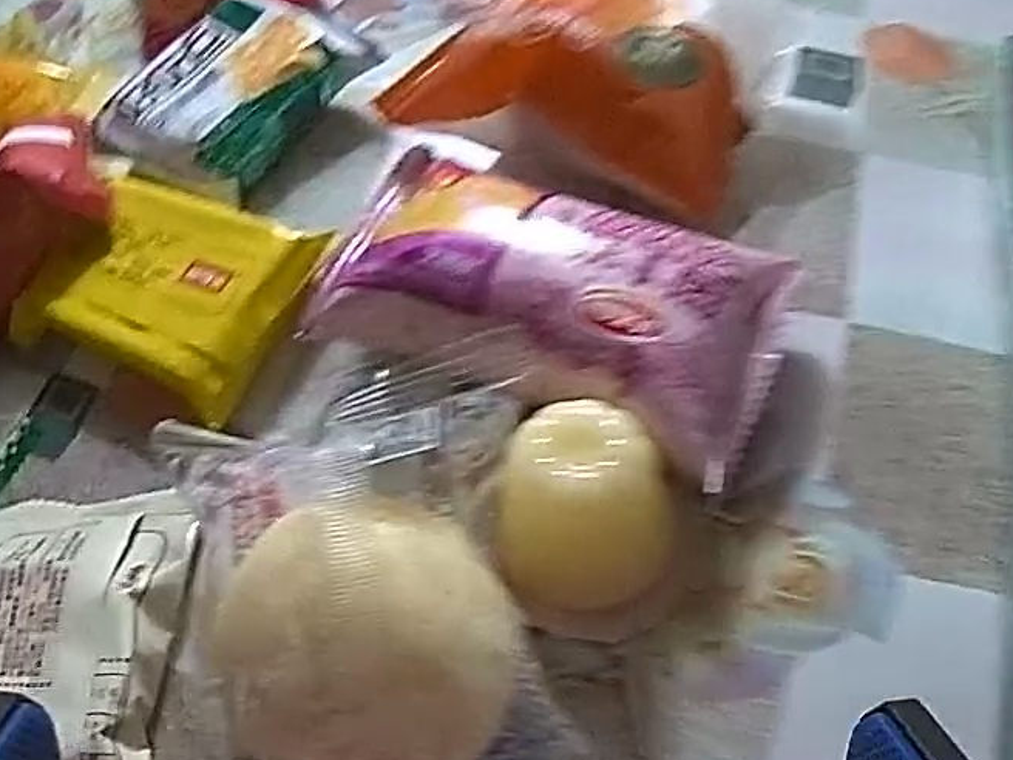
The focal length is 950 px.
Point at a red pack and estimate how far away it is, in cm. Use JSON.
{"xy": [3, 240], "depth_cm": 23.8}
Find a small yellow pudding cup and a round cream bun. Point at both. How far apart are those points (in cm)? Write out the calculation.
Small yellow pudding cup: pixel (582, 502), depth: about 17.3 cm
Round cream bun: pixel (366, 649), depth: about 15.6 cm
Gap across the image: about 4.5 cm
Depth gap = 17.3 - 15.6 = 1.7 cm
Straight-line distance = sqrt(gap across the image^2 + depth gap^2) = sqrt(4.5^2 + 1.7^2) = 4.8 cm
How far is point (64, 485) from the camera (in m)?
0.234
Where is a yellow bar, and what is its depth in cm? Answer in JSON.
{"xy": [181, 278], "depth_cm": 23.9}
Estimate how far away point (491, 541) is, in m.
0.178
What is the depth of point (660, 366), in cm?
18.3
